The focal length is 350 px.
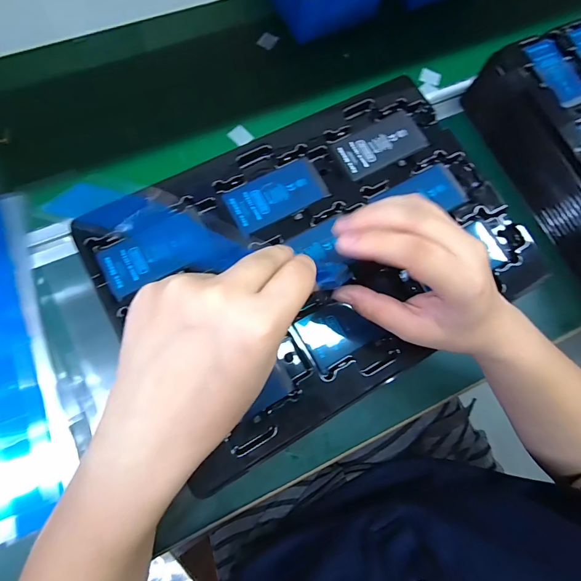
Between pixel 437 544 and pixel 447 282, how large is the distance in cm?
17.1

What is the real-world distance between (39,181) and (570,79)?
1.964 feet

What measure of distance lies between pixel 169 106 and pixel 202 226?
25.6 cm

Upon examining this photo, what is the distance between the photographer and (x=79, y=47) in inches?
17.34

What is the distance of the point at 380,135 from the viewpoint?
32.6 cm

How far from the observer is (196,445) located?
0.545 feet

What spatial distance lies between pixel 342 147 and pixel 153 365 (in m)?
0.25

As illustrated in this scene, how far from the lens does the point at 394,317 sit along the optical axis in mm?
232

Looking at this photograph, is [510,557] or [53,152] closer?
[510,557]

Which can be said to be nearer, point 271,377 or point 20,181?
point 271,377

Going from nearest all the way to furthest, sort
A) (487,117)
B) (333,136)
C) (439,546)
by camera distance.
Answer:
1. (439,546)
2. (333,136)
3. (487,117)

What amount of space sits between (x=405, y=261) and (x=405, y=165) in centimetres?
16.4

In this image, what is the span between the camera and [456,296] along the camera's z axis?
20.2 cm

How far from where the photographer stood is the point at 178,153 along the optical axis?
374mm

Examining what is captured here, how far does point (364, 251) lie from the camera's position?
0.20m

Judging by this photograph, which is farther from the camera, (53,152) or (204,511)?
(53,152)

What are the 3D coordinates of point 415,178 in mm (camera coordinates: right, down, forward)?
(114, -102, 321)

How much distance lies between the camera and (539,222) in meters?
0.42

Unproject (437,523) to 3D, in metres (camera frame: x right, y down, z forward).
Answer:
(0.103, 0.162, 0.246)

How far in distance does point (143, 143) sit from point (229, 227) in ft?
0.80

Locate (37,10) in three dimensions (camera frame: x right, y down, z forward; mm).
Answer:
(-303, -335, 424)

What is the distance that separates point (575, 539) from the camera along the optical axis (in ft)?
0.68

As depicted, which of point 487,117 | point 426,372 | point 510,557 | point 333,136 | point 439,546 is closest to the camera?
point 510,557
